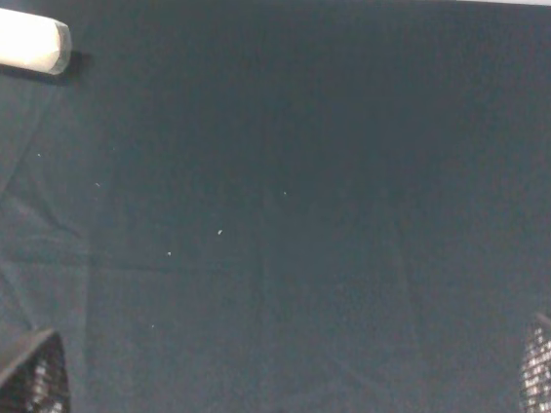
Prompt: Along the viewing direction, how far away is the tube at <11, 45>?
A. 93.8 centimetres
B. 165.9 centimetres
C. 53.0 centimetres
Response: C

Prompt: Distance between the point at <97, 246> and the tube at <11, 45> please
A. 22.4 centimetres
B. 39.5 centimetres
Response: A

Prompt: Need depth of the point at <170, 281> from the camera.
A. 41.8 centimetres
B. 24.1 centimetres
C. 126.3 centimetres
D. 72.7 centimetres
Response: A

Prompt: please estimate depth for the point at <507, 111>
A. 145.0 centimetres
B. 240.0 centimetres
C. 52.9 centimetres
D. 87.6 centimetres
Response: C

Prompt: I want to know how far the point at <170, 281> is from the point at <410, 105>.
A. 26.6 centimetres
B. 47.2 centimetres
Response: A

